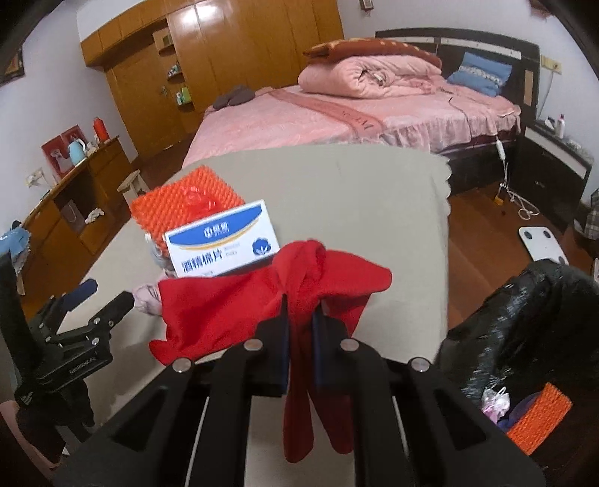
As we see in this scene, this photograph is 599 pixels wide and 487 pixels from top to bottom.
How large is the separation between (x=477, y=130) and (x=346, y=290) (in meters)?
1.21

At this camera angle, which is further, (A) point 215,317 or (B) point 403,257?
(B) point 403,257

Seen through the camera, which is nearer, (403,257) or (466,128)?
(403,257)

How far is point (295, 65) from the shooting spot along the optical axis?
244.5 centimetres

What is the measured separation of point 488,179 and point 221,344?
57.40 inches

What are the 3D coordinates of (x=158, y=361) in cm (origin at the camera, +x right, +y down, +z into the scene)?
(-14.1, 11.5, 17.4)

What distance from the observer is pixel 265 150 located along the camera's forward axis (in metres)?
0.44

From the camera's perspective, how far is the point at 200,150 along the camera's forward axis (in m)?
0.77

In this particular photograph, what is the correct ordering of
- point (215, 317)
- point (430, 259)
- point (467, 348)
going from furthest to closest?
point (430, 259) → point (215, 317) → point (467, 348)

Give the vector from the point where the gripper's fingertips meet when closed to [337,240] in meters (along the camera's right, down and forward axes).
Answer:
(0.038, -0.042, 0.114)

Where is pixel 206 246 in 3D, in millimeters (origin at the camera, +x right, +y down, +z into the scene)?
(-86, 1, 200)

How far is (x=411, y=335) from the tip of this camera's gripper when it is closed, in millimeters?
98

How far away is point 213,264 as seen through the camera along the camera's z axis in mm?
201

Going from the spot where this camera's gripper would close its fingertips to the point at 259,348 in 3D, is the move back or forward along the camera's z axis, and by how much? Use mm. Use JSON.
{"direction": "back", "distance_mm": 55}

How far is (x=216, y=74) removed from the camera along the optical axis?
224.1 centimetres

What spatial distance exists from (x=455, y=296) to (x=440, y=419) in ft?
2.60

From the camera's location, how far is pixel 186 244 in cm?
19.4

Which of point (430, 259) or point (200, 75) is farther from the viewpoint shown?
point (200, 75)

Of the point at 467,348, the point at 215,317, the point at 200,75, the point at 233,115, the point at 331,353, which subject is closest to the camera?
the point at 331,353

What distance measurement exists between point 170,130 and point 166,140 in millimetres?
187

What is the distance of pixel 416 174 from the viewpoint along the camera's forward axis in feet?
1.01

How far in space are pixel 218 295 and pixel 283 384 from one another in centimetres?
14.4

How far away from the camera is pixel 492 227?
792mm

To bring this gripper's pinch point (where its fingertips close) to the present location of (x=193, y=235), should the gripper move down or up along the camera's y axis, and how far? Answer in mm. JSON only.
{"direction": "up", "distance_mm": 46}

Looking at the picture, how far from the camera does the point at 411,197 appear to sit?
27.1 centimetres

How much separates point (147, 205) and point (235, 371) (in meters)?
0.22

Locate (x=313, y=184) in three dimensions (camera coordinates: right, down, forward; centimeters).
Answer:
(1.9, -8.9, 32.6)
